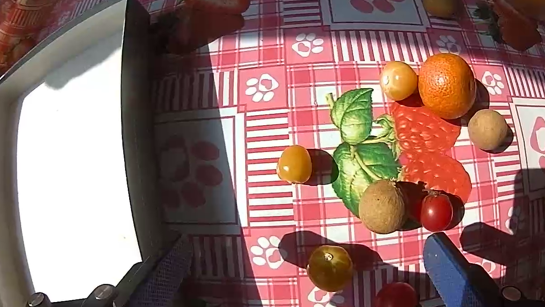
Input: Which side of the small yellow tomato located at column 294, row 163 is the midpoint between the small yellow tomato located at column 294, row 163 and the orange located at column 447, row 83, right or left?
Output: right
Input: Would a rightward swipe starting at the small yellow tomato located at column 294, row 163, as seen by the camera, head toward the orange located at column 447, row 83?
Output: yes
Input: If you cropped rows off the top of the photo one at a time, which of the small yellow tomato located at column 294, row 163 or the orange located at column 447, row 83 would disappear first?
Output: the orange
